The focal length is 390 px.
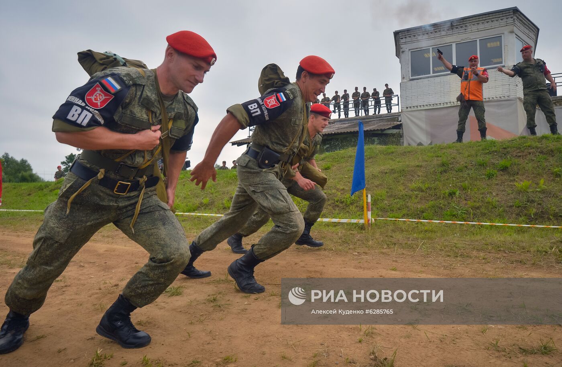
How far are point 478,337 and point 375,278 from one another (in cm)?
157

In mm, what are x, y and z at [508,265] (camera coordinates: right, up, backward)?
(2904, -1045, -4965)

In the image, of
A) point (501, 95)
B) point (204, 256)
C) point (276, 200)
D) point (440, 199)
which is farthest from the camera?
point (501, 95)

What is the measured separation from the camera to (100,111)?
8.13 ft

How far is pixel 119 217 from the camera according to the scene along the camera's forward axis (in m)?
2.85

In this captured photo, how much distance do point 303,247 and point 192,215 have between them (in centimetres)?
527

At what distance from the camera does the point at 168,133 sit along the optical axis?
2990 millimetres

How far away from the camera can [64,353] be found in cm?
264

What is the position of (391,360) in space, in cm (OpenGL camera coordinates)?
(66, -107, -234)

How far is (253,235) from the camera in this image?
788cm

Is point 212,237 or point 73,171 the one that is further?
point 212,237

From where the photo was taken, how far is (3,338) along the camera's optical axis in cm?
270

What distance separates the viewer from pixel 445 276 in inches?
174

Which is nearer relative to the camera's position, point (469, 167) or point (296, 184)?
point (296, 184)

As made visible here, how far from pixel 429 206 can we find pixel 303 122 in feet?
18.2

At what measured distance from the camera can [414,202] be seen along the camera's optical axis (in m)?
8.84

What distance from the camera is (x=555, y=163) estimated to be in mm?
8844

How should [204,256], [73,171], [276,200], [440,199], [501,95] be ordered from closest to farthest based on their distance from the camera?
[73,171] → [276,200] → [204,256] → [440,199] → [501,95]

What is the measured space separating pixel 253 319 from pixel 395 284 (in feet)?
5.26

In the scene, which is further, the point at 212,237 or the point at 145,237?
the point at 212,237

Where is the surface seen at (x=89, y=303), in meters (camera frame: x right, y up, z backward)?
(-1.84, -1.15, -3.74)

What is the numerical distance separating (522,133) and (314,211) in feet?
43.6

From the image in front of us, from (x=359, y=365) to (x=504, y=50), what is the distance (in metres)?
17.9
